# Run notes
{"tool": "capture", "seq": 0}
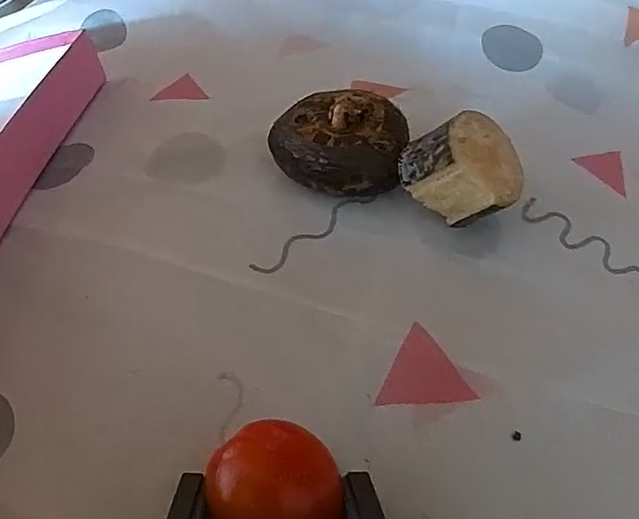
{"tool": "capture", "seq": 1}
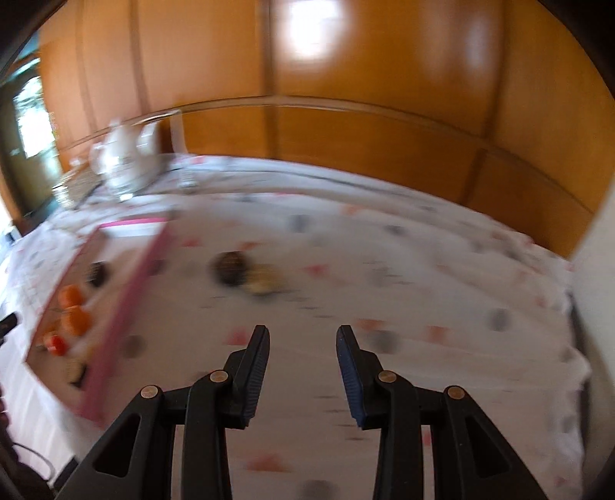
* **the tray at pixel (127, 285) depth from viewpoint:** 23 centimeters
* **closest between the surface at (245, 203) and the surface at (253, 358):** the surface at (253, 358)
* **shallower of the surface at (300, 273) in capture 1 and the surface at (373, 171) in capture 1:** the surface at (300, 273) in capture 1
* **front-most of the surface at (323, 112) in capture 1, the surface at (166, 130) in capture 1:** the surface at (323, 112) in capture 1
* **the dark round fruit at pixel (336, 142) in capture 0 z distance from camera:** 18 centimeters
